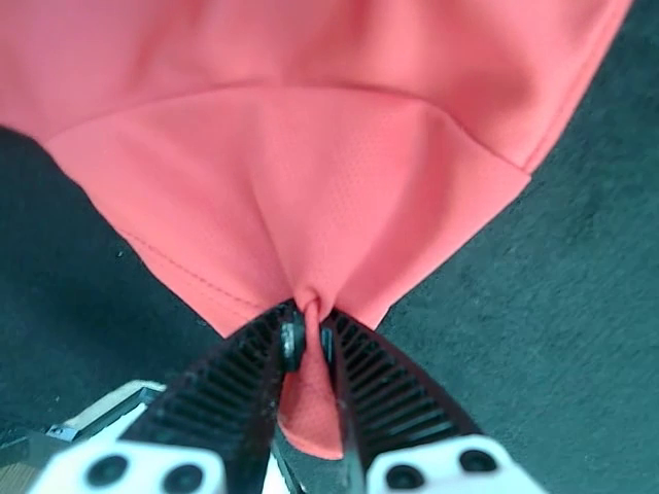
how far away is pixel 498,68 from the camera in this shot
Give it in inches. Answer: 5.2 in
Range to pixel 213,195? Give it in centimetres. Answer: 15.1 cm
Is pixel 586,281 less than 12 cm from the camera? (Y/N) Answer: N
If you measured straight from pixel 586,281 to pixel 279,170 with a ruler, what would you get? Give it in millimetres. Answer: 122 mm
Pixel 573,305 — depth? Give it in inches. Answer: 7.2 in
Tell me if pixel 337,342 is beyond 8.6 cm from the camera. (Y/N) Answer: Y
